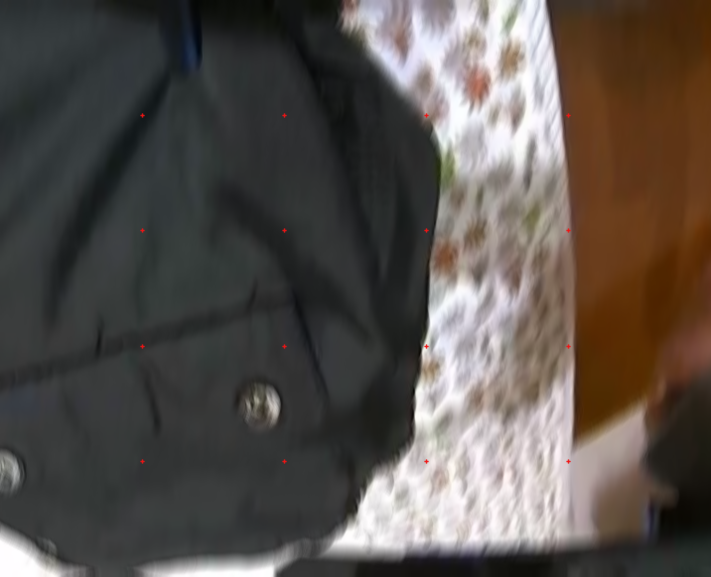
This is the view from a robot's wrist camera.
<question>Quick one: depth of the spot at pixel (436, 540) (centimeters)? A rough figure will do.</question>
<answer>The depth of the spot at pixel (436, 540) is 39 cm.</answer>
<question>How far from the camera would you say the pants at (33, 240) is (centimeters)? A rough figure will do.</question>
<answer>The pants at (33, 240) sits 13 cm from the camera.</answer>
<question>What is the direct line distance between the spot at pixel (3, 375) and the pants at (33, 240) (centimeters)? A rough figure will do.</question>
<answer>Going straight from the spot at pixel (3, 375) to the pants at (33, 240) covers 5 cm.</answer>
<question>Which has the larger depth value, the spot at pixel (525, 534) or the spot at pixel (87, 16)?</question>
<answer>Out of the spot at pixel (525, 534) and the spot at pixel (87, 16), the one further from the camera is the spot at pixel (525, 534).</answer>
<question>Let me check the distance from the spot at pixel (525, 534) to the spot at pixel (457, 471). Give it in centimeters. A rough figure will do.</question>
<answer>Measured point to point, the spot at pixel (525, 534) and the spot at pixel (457, 471) are 19 cm apart.</answer>
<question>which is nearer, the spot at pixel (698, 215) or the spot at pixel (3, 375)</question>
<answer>Between the spot at pixel (3, 375) and the spot at pixel (698, 215), the nearer to the camera turns out to be the spot at pixel (3, 375).</answer>
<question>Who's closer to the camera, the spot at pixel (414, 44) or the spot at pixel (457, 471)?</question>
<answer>Of the two, the spot at pixel (414, 44) and the spot at pixel (457, 471), the one nearest the camera is the spot at pixel (414, 44).</answer>
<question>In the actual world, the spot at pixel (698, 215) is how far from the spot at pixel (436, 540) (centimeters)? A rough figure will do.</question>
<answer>distance from the spot at pixel (698, 215) to the spot at pixel (436, 540) is roughly 121 cm</answer>
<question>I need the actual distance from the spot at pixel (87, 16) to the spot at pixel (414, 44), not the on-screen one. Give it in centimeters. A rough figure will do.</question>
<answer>The spot at pixel (87, 16) and the spot at pixel (414, 44) sit about 9 cm from each other.</answer>
